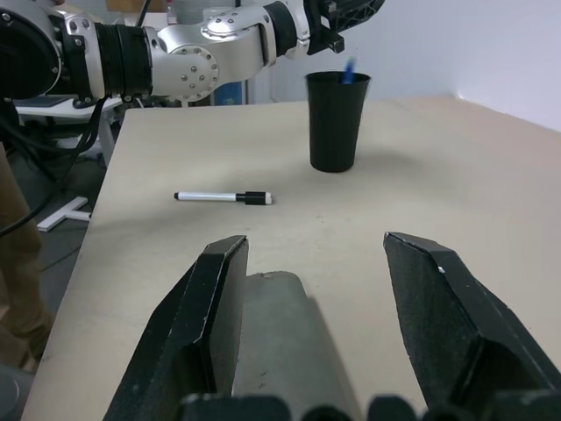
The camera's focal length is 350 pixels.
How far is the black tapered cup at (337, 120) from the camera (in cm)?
42.4
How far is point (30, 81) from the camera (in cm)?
25.1
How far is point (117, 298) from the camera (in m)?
0.263
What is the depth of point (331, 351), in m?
0.227
